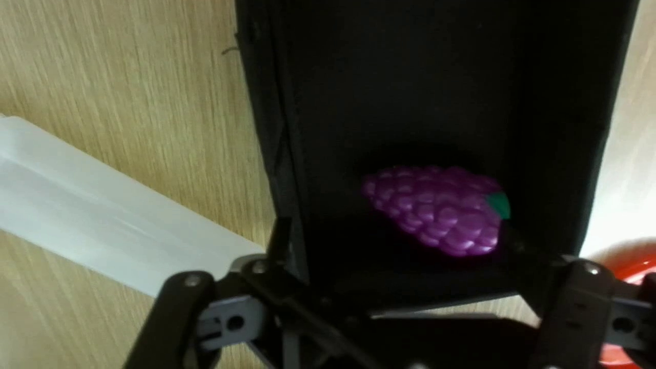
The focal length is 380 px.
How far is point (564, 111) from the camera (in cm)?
18.0
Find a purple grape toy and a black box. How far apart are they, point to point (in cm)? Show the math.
Purple grape toy: at (445, 204), depth: about 18.7 cm
Black box: at (468, 83), depth: about 20.5 cm
Difference in the image plane: about 6.7 cm
Depth difference = 20.5 - 18.7 = 1.8 cm
Total distance = sqrt(difference in the image plane^2 + depth difference^2) = sqrt(6.7^2 + 1.8^2) = 6.9 cm
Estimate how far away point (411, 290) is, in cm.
19.6
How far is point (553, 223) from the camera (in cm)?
19.6
